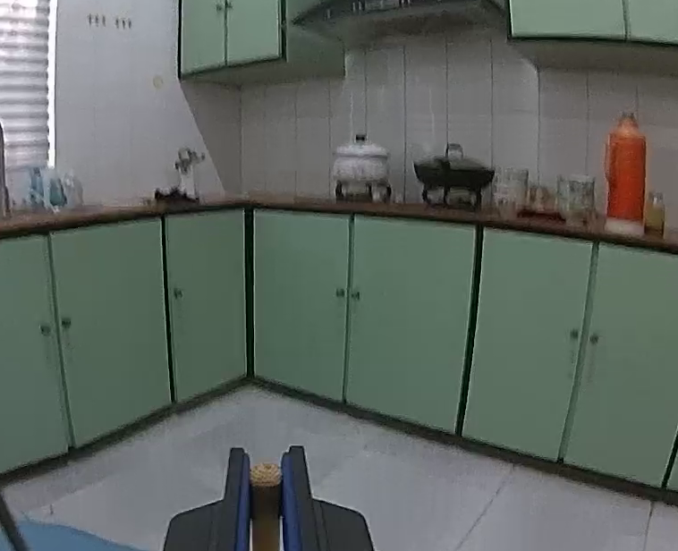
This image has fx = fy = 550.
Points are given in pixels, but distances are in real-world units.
What's the length of the vector from pixel x=366, y=68 to pixel x=535, y=478? Round it.
6 ft
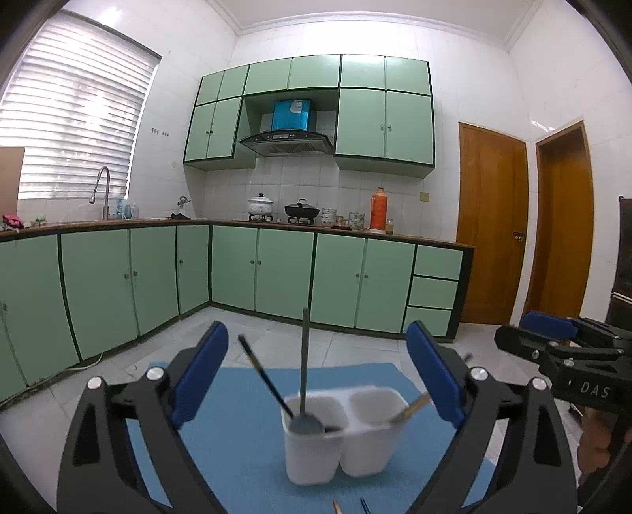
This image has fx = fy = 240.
What's the length of the vector from pixel x=194, y=227 to pixel x=260, y=408? Round it.
6 ft
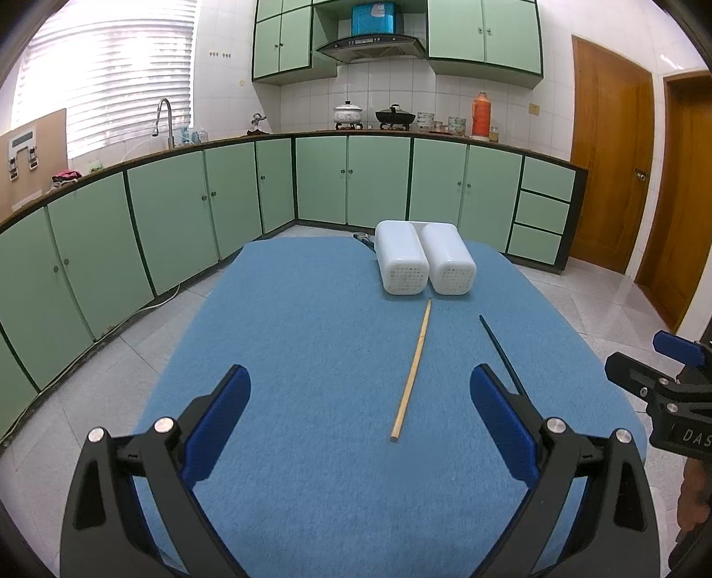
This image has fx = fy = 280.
What's the length of the vector from pixel x=523, y=354 to pixel x=276, y=393? Round it.
1 ft
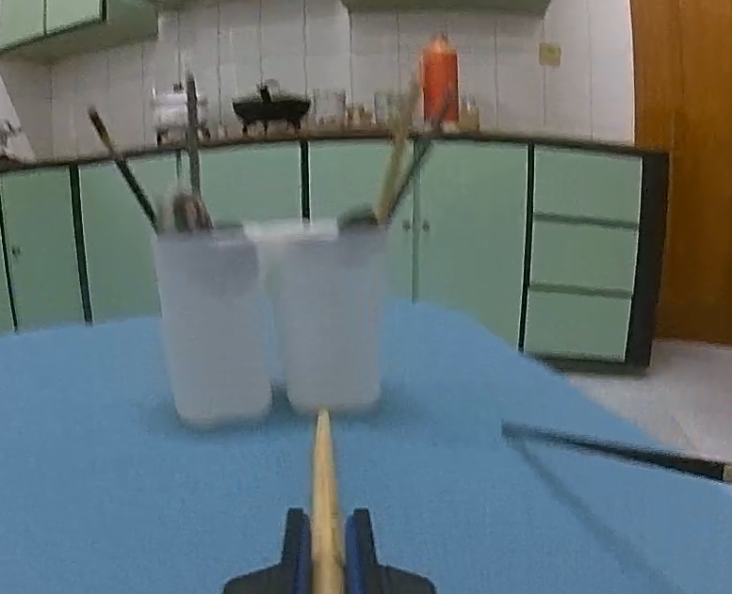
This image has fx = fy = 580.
What's the length of the vector from pixel x=63, y=547 to pixel x=220, y=199? Round it.
6 ft
